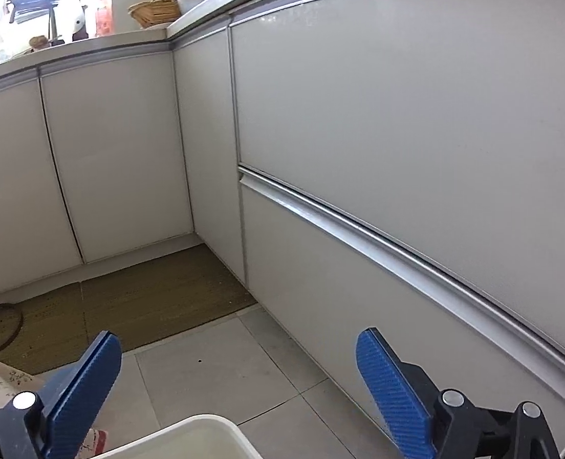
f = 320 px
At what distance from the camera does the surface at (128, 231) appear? 92.7 cm.
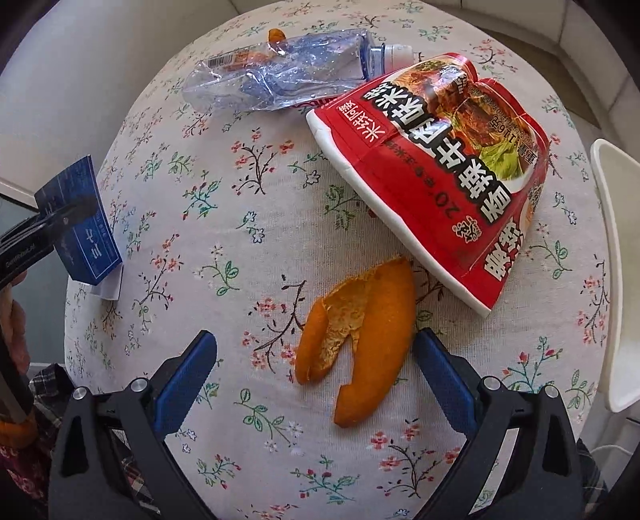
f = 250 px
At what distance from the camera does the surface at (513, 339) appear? 9.1 cm.
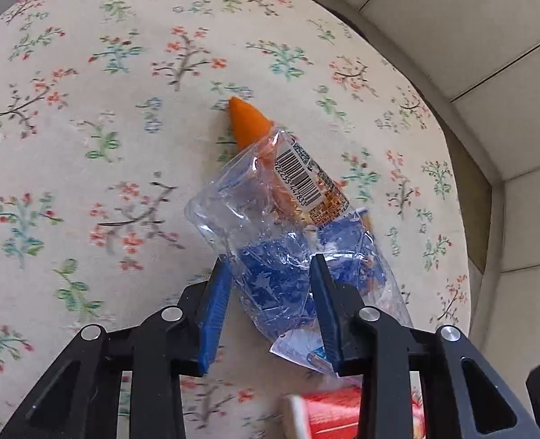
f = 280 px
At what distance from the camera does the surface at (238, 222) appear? 12.0 cm.
